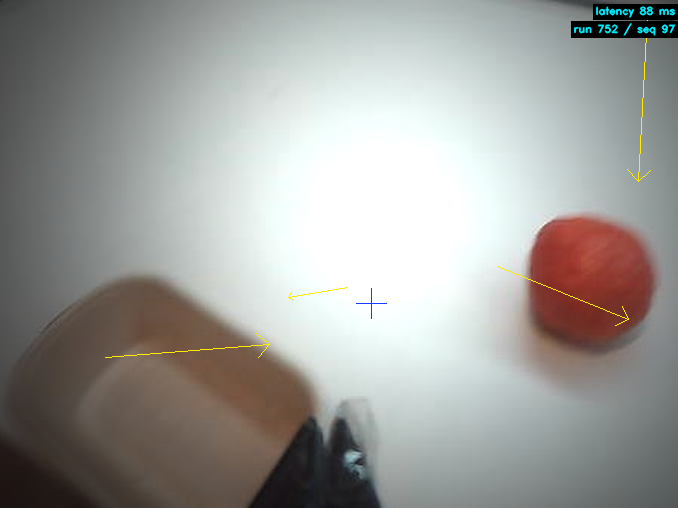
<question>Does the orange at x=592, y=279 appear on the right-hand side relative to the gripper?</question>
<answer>yes</answer>
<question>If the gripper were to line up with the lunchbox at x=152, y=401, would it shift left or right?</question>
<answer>left</answer>
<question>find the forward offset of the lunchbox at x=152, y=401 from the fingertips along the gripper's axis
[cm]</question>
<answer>22.3</answer>
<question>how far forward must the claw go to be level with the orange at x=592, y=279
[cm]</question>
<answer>23.2</answer>
